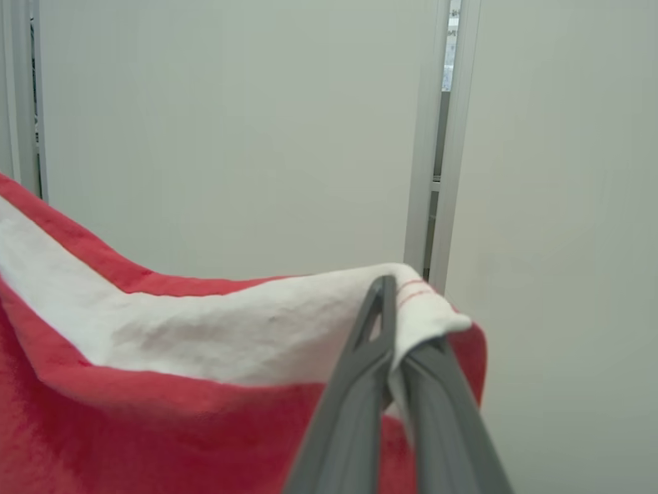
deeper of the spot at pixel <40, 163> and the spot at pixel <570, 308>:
The spot at pixel <40, 163>.
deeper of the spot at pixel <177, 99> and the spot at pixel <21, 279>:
The spot at pixel <177, 99>.
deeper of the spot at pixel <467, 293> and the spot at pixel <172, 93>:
The spot at pixel <172, 93>.
